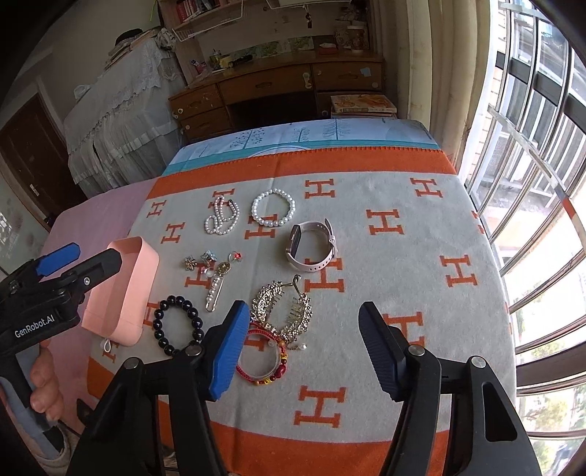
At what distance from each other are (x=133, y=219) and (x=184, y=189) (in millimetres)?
402

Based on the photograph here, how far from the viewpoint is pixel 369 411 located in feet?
0.573

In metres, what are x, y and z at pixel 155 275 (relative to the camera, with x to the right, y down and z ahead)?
(-0.242, 0.039, 0.308)

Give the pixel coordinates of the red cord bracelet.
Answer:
[262, 360]

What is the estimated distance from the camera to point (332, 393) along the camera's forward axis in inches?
7.55

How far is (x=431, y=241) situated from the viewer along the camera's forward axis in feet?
0.858

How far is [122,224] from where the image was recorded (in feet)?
2.048

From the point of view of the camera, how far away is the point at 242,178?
0.392 m

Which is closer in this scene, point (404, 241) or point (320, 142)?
point (404, 241)

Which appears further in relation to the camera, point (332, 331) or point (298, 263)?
point (298, 263)

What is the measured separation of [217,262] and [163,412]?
9.03 inches

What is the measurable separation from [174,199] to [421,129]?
572 millimetres

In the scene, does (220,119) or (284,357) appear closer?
(284,357)

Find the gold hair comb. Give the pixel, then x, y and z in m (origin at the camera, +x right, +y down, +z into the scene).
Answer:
(283, 309), at (-0.022, 0.066, 0.249)

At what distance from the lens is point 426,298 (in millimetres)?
225

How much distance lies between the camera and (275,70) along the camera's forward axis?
2.679 ft

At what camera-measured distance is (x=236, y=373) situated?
21.6cm

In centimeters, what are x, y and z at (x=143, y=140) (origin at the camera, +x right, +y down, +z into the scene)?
(-103.8, -72.3, 105.0)

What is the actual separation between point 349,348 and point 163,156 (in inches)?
60.68
